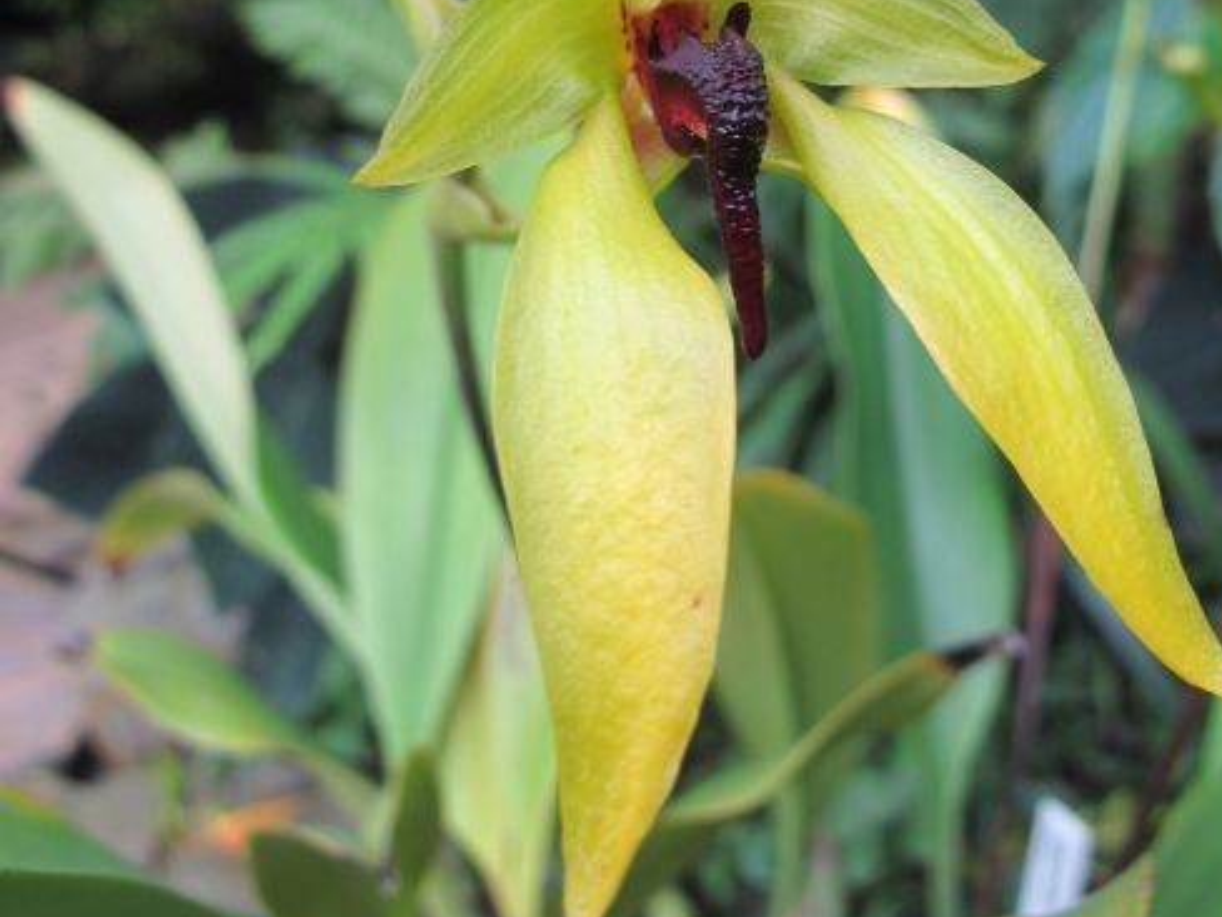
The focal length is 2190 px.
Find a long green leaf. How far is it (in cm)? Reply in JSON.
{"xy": [409, 487], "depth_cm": 27.2}
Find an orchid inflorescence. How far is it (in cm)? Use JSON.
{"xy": [684, 43], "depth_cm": 16.6}
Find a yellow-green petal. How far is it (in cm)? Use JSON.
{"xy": [614, 489], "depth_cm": 15.0}
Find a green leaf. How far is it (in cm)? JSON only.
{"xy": [920, 527], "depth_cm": 26.8}
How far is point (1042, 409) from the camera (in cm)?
15.7
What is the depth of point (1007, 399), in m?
0.157
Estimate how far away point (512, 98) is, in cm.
16.5
